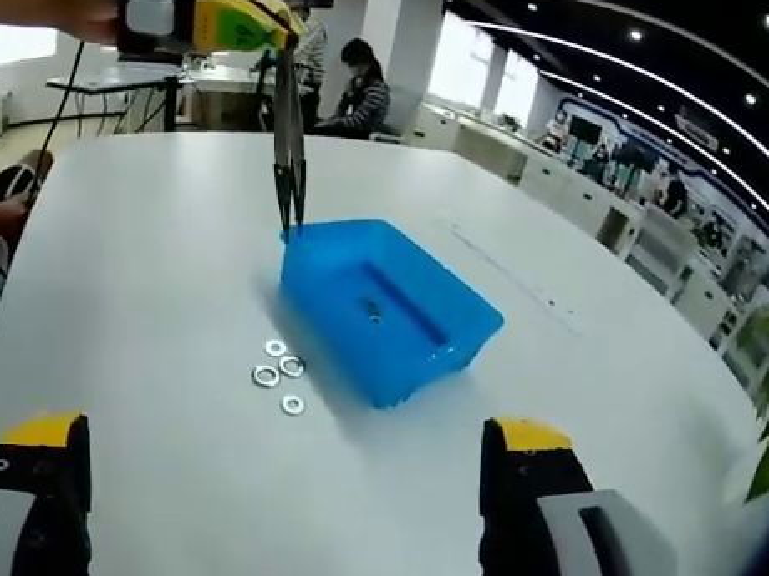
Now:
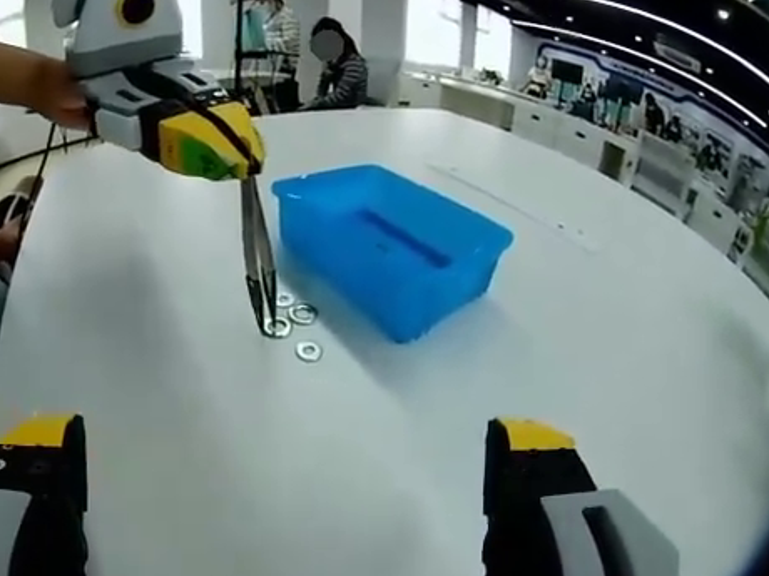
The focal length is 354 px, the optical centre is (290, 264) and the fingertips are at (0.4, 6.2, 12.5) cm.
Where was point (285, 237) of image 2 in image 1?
[283, 286]
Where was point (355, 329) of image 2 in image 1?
[338, 389]
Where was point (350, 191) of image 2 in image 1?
[353, 243]
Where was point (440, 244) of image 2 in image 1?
[433, 312]
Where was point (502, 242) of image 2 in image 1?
[493, 325]
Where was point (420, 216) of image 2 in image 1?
[419, 281]
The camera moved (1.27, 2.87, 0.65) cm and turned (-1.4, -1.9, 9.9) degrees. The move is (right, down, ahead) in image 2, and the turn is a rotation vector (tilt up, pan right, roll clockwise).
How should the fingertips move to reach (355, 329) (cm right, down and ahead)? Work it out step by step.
Match in image 1: (338, 389)
Lens distortion: too large to triangulate
Depth by eye ≈ 22.4 cm
Right of the camera = (x − centre x) × depth / focal length = (355 − 290) × 22.4 / 354 = 4.1 cm
Down from the camera = (y − centre y) × depth / focal length = (329 − 264) × 22.4 / 354 = 4.1 cm
From the fingertips = (right, down, depth) − fingertips = (4.1, 4.1, 22.4) − (0.4, 6.2, 12.5) = (3.7, -2.1, 9.9) cm
Between the fingers? no
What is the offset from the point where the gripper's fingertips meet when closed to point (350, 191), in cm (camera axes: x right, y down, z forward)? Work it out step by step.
Match in image 1: (353, 243)
Lens distortion: small
Corrected for the turn = (353, 243) rotated by (1.4, 1.9, -9.9) degrees = (360, 223)
Disparity in y = 223 − 191 = 32 px
Pixels from centre = 223 − 264 = -41 px
Depth = (focal length × move down − pixels from centre × move ahead) / disparity = (354 × 2.87 − (-41) × 0.65) / 32 = (1015.98 − (-26.65)) / 32 = 1042.63 / 32 = 32.6 cm
Right of the camera ≈ 5.7 cm
Down from the camera ≈ -7.0 cm
From the fingertips = (right, down, depth) − fingertips = (5.7, -7.0, 32.6) − (0.4, 6.2, 12.5) = (5.3, -13.2, 20.1) cm
Between the fingers? no
